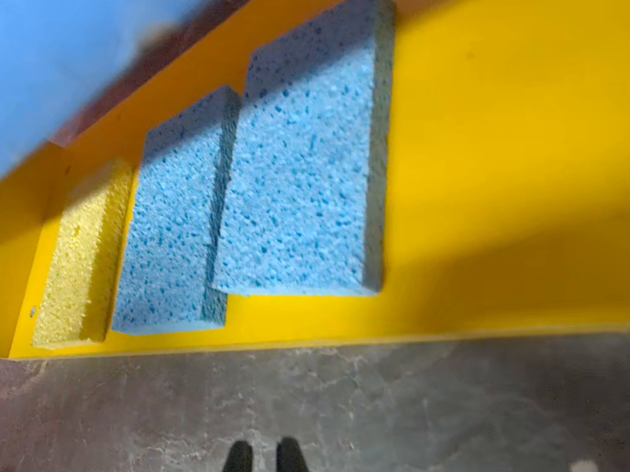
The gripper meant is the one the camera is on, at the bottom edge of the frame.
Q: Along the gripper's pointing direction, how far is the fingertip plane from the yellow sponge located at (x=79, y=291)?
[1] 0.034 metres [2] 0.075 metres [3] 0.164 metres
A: [3]
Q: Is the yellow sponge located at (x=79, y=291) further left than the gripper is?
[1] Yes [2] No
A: [1]
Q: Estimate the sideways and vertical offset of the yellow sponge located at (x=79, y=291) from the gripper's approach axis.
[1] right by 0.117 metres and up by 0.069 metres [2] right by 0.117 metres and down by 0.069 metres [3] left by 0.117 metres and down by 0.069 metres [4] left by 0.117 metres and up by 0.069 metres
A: [3]
